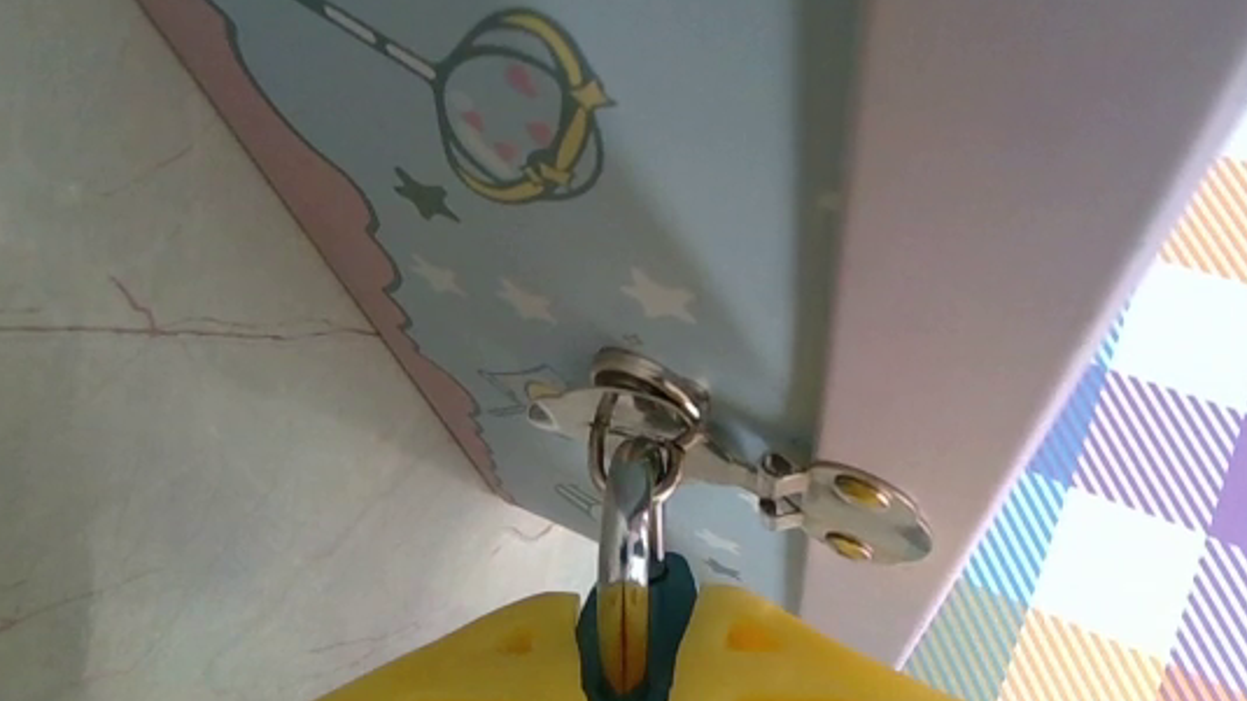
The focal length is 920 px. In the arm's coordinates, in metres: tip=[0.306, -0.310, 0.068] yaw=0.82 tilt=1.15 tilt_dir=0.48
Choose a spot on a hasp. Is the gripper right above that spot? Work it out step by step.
Hasp: at (651, 394)
Where the gripper would land: (259, 482)
Gap right in the image ≈ 0.014 m
Gap up in the image ≈ 0.022 m
Image right, in the arm's axes = (cos(yaw), sin(yaw)) = (cos(0.82), sin(0.82)) = (0.682, 0.731)
Image up, in the arm's axes = (-sin(yaw), cos(yaw)) = (-0.731, 0.682)
Move = gap right · image right + gap up · image up = 0.014 · (0.682, 0.731) + 0.022 · (-0.731, 0.682) = (-0.007, 0.025) m
Goal = tip + move = (0.306, -0.310) + (-0.007, 0.025) = (0.299, -0.285) m
Length of the move = √((-0.007)² + 0.025²) = 0.026 m
Lined up (within 0.02 m)? 0.026 ≥ 0.02, so no
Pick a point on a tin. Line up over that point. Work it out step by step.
Tin: at (590, 19)
Where the gripper would land: (259, 482)
Gap right in the image ≈ 0.008 m
Gap up in the image ≈ 0.063 m
Image right, in the arm's axes = (cos(yaw), sin(yaw)) = (cos(0.82), sin(0.82)) = (0.682, 0.731)
Image up, in the arm's axes = (-sin(yaw), cos(yaw)) = (-0.731, 0.682)
Move = gap right · image right + gap up · image up = 0.008 · (0.682, 0.731) + 0.063 · (-0.731, 0.682) = (-0.041, 0.049) m
Goal = tip + move = (0.306, -0.310) + (-0.041, 0.049) = (0.265, -0.261) m
Length of the move = √((-0.041)² + 0.049²) = 0.064 m
Lined up before moving (within 0.02 m)? 0.064 ≥ 0.02, so no
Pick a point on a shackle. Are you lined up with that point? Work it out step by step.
Shackle: at (630, 520)
Where the gripper would land: (259, 482)
Gap right in the image ≈ 0.005 m
Gap up in the image ≈ 0.014 m, ignoring height (the point only appears below the landing spot because of the viewpoint)
Image right, in the arm's axes = (cos(yaw), sin(yaw)) = (cos(0.82), sin(0.82)) = (0.682, 0.731)
Image up, in the arm's axes = (-sin(yaw), cos(yaw)) = (-0.731, 0.682)
Move = gap right · image right + gap up · image up = 0.005 · (0.682, 0.731) + 0.014 · (-0.731, 0.682) = (-0.007, 0.013) m
Goal = tip + move = (0.306, -0.310) + (-0.007, 0.013) = (0.299, -0.297) m
Length of the move = √((-0.007)² + 0.013²) = 0.015 m
Lined up (within 0.02 m)? 0.015 < 0.02, so yes
